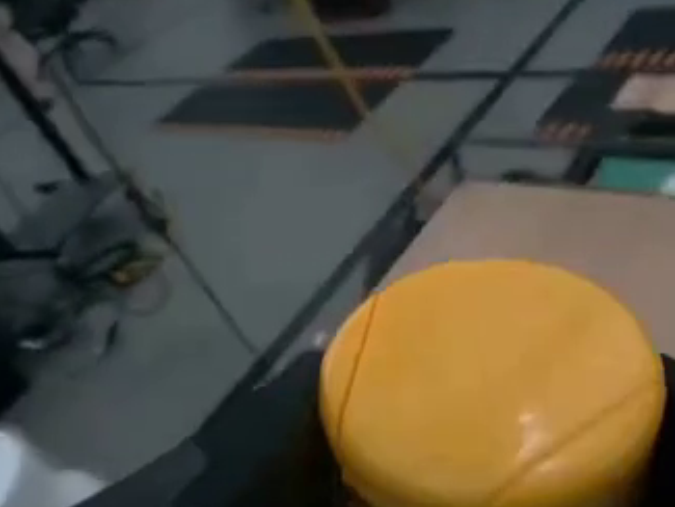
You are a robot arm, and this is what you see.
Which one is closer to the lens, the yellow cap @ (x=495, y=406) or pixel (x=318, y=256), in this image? The yellow cap @ (x=495, y=406).
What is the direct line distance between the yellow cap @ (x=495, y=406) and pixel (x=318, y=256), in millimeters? 2142mm.
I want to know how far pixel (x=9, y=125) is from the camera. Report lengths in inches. 158.8in.
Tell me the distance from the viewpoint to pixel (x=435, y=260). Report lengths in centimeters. 41.3cm.
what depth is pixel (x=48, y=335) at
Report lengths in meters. 2.411m.
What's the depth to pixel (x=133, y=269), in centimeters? 261.7cm.
